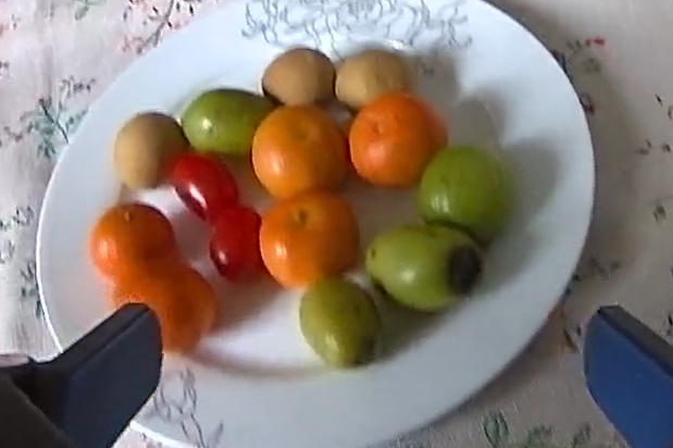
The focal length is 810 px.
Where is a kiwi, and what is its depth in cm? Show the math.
Position in the image: (301, 76)
Edges: (262, 77), (334, 77)
Apparent span = 334 - 262 = 72 px
Physical span ≈ 2.7 cm
Distance = focal length · physical span / apparent span = 810 · 2.7 / 72 = 30.4 cm
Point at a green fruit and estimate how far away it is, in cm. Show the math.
Position in the image: (422, 268)
Edges: (366, 268), (482, 268)
Apparent span = 482 - 366 = 116 px
Physical span ≈ 3.5 cm
Distance = focal length · physical span / apparent span = 810 · 3.5 / 116 = 24.4 cm
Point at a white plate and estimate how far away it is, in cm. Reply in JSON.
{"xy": [252, 395], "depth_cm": 23.6}
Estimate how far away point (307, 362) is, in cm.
24.4
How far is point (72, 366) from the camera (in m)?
0.106
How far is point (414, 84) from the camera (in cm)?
28.9
